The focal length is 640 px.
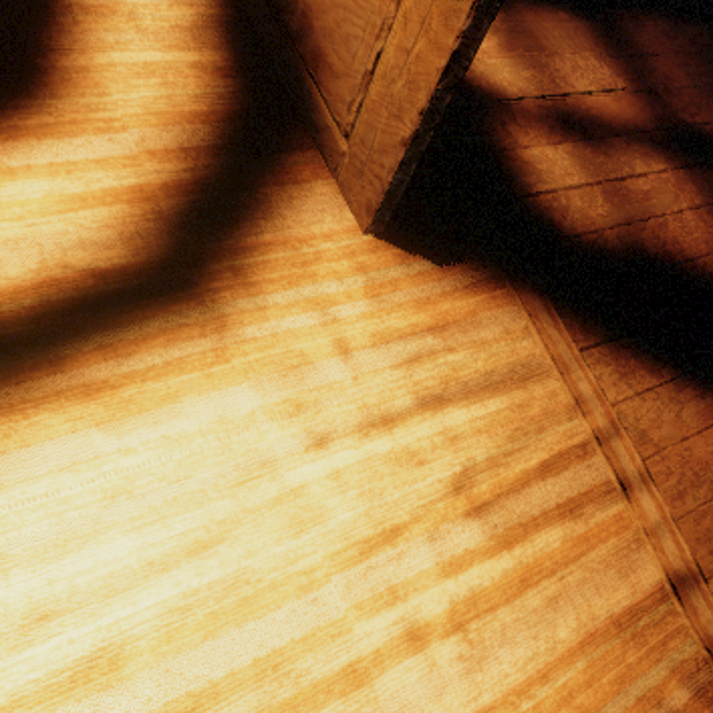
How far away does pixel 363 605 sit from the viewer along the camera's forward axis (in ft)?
5.81

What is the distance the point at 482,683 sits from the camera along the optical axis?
1.76 metres

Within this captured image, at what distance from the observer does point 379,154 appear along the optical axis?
2.20m

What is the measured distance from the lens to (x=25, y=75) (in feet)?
7.60

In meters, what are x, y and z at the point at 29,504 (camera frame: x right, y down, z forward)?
(-0.82, 0.38, 1.66)

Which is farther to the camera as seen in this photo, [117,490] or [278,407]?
[278,407]

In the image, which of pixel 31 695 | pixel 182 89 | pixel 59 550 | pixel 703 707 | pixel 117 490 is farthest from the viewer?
pixel 182 89

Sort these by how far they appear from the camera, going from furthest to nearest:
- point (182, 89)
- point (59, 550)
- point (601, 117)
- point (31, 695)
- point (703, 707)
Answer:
point (601, 117), point (182, 89), point (703, 707), point (59, 550), point (31, 695)

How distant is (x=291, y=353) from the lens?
6.87ft

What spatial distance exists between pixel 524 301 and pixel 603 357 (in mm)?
409

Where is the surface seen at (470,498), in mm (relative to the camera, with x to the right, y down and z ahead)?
(374, 466, 2033)

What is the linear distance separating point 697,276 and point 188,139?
2288 millimetres

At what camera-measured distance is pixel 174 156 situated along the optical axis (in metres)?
2.34

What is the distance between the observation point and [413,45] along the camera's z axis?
75.2 inches

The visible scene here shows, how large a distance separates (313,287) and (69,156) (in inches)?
34.0

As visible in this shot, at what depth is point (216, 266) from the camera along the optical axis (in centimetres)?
217

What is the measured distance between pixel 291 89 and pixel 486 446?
61.3 inches

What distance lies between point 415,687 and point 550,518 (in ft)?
2.40

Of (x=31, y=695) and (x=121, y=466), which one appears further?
(x=121, y=466)

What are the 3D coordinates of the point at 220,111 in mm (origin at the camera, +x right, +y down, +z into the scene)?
(-481, -870, 2502)

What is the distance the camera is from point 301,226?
7.72ft

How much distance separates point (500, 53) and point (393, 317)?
5.74 ft
